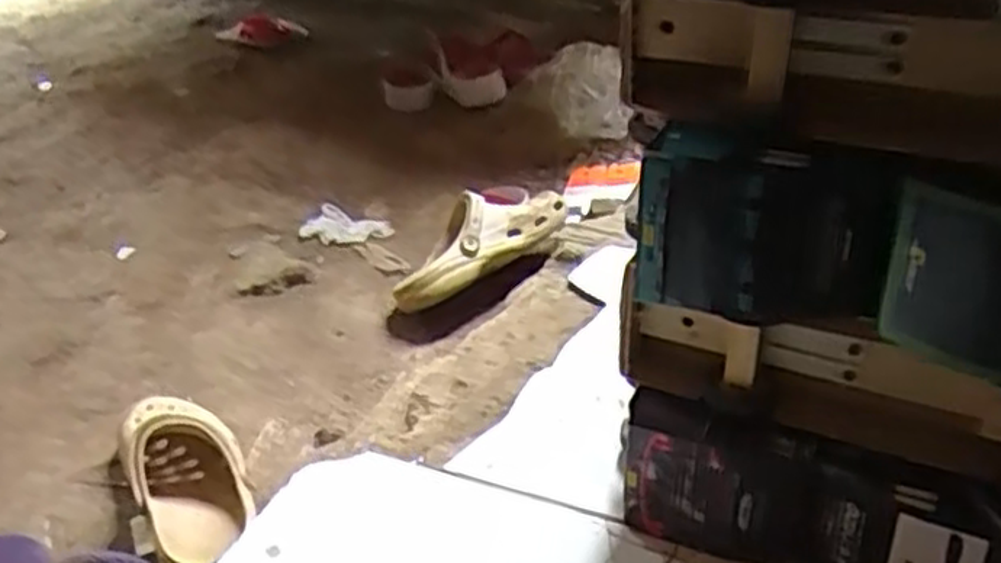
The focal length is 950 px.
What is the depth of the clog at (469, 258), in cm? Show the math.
Endpoints: (394, 287), (566, 207)
Physical span ≈ 22.8 cm
Apparent span = √((566 − 394)² + (287 − 207)²) = 190 px
Distance from the camera = focal length × physical span / apparent span = 950 × 22.8 / 190 = 114.0 cm
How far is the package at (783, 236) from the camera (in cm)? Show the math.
Endpoints: (637, 223), (895, 223)
Physical span ≈ 15.7 cm
Apparent span = 895 − 637 = 258 px
Distance from the camera = focal length × physical span / apparent span = 950 × 15.7 / 258 = 57.8 cm
